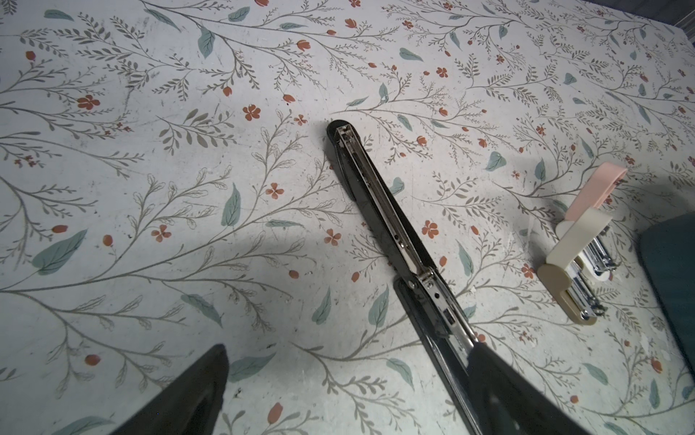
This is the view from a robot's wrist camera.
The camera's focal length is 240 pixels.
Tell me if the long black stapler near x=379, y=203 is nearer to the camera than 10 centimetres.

nope

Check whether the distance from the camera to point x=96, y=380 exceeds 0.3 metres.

nope

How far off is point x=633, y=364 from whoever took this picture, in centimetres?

22.7 centimetres

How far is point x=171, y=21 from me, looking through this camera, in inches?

9.7 inches

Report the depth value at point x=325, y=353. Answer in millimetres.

178 millimetres

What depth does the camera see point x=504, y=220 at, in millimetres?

251 millimetres

